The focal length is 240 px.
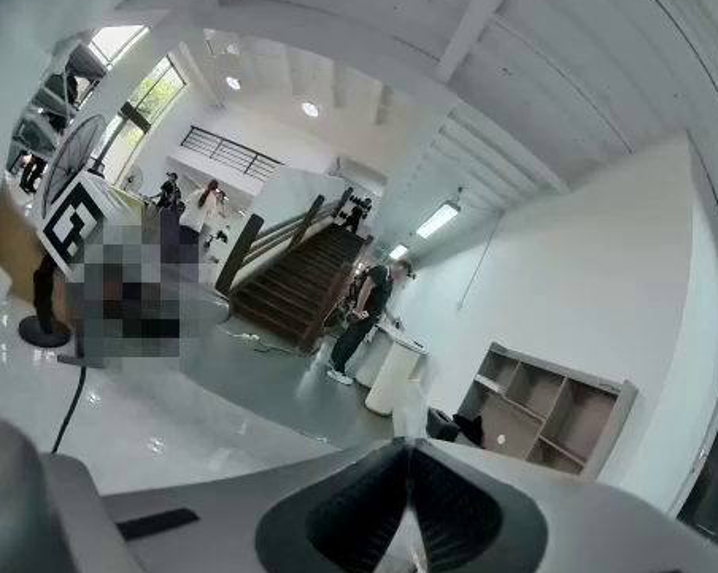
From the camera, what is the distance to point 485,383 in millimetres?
1149

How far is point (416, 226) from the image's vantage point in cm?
431.3

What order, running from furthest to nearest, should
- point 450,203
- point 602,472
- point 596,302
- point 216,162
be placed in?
point 216,162 → point 450,203 → point 596,302 → point 602,472

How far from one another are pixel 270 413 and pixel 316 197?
16.331 feet

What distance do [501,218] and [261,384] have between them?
2.96 meters

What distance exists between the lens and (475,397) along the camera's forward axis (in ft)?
4.23

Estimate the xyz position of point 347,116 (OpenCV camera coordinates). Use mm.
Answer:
(-440, -4179, 5519)

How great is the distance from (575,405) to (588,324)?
426 millimetres

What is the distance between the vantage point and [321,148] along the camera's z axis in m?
6.72

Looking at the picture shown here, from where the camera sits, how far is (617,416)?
17.13 inches

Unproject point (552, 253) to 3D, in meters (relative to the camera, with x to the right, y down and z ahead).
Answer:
(1.334, -0.288, 1.361)

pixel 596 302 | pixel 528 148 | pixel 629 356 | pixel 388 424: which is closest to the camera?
pixel 629 356

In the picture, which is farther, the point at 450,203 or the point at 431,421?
the point at 450,203

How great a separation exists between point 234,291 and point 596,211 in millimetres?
4185

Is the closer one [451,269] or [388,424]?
[388,424]

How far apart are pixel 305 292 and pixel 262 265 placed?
961 mm

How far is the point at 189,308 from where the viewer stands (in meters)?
0.21

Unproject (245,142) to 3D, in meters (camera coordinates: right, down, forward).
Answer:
(-3.470, -4.306, 6.714)

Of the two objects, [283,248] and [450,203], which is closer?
[450,203]

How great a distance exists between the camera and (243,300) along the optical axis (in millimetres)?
3500

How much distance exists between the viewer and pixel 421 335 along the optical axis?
3054 mm

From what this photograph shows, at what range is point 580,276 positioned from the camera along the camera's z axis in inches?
40.24

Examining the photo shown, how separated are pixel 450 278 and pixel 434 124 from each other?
192.5 centimetres
